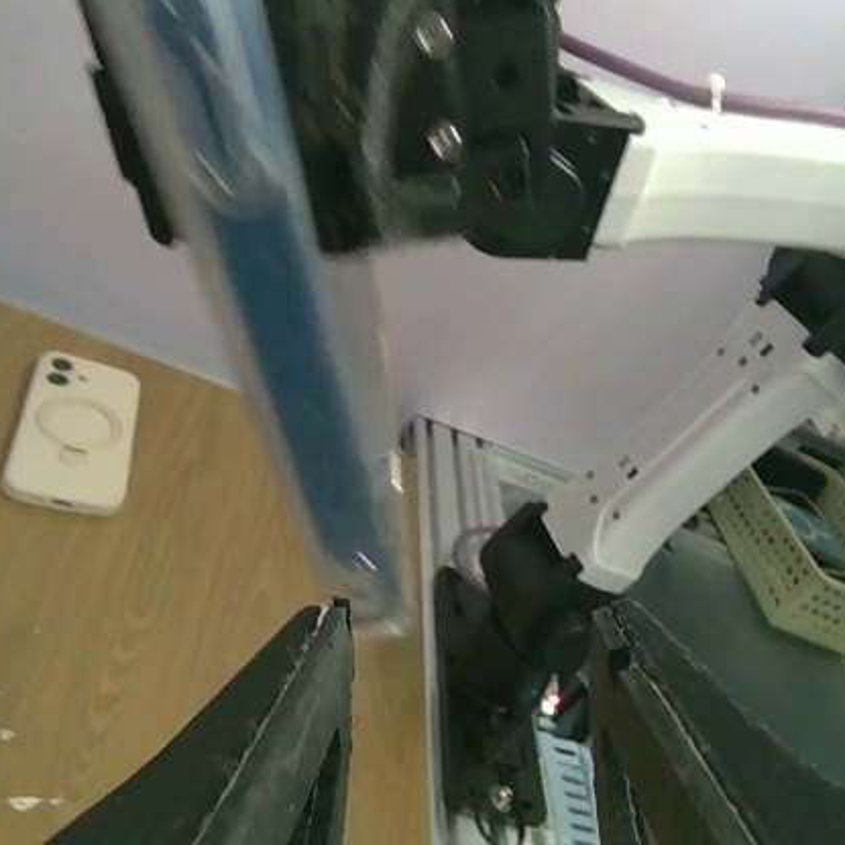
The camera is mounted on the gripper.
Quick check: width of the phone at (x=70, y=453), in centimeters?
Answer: 7.8
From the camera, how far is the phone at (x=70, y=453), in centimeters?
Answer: 54.9
